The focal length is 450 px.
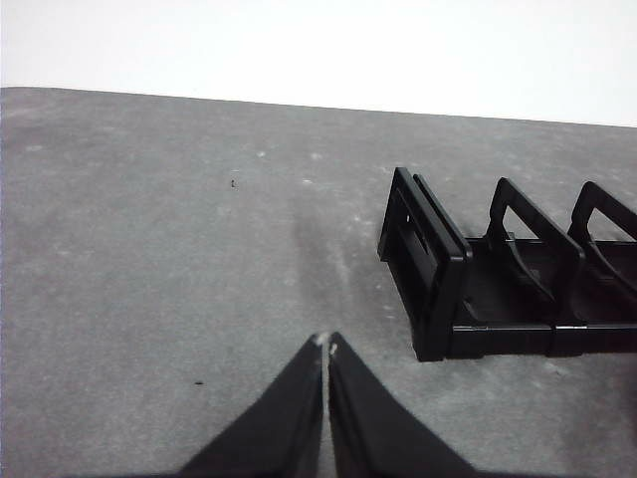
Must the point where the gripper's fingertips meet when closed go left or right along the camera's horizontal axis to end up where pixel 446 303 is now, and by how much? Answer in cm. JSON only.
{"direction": "right", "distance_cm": 6.8}

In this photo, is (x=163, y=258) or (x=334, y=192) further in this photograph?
(x=334, y=192)

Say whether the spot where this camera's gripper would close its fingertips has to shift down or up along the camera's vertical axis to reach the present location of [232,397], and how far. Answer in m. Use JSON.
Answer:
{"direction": "down", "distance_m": 0.056}

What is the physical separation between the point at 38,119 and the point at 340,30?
1.355 ft

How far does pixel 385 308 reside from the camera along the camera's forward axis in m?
0.321

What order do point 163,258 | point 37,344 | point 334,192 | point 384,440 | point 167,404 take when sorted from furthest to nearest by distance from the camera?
1. point 334,192
2. point 163,258
3. point 37,344
4. point 167,404
5. point 384,440

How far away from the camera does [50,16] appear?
606 mm

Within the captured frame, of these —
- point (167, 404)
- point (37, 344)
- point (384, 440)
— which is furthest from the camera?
point (37, 344)

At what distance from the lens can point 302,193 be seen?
458mm

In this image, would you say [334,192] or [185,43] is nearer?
[334,192]

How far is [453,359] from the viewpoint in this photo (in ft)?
0.939

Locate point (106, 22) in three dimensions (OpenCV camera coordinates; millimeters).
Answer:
(-298, -295, 617)

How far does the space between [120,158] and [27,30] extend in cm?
30.1

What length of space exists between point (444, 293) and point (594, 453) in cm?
11.3

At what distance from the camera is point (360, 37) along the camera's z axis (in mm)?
656

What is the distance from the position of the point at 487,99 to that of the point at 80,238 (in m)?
0.626

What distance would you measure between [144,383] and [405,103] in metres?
0.600

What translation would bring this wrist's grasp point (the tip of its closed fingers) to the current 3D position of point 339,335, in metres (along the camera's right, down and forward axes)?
(0.008, 0.031, 0.162)

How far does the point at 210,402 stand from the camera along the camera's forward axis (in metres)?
0.242

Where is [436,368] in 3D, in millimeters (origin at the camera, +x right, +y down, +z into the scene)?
(68, 80, 278)

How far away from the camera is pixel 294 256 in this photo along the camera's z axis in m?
0.364

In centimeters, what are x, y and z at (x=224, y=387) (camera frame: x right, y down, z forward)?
(-5.6, 8.2, 25.1)

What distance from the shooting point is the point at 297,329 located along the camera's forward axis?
29.5cm

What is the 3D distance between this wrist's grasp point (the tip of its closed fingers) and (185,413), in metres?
0.148

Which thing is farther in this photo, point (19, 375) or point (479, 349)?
point (479, 349)

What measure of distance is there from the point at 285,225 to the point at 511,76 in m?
0.509

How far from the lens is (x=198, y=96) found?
26.89 inches
